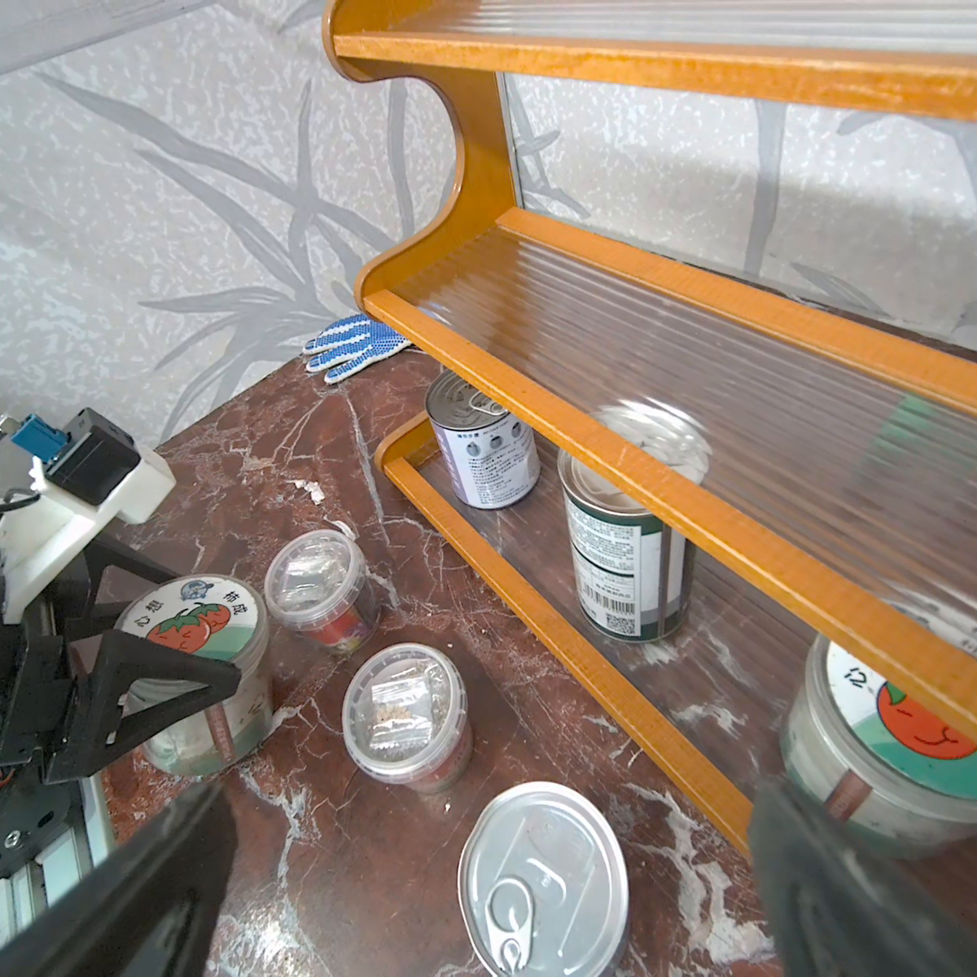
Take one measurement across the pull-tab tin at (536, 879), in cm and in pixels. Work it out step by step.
Physical span: about 7.5 cm
Opposite edges: (458, 879), (627, 879)
Apparent span = 627 - 458 = 169 px
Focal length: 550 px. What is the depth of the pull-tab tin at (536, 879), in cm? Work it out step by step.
Distance from the camera = focal length * physical span / apparent span = 550 * 7.5 / 169 = 24.4 cm
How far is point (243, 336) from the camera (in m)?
0.706
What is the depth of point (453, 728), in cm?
29.3
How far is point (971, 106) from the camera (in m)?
0.119
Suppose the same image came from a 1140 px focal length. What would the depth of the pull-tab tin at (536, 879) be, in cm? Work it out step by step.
Distance from the camera = focal length * physical span / apparent span = 1140 * 7.5 / 169 = 50.6 cm
